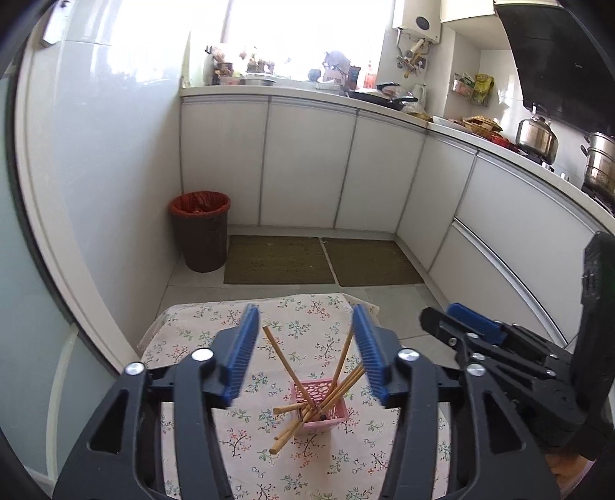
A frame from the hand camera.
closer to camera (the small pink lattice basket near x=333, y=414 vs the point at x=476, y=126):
small pink lattice basket near x=333, y=414
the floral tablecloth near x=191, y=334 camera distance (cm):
45.4
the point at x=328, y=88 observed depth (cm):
120.6
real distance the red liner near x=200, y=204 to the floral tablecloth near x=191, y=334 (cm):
72.0
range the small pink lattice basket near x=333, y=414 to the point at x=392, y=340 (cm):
30.7
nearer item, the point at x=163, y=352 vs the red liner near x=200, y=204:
point at x=163, y=352
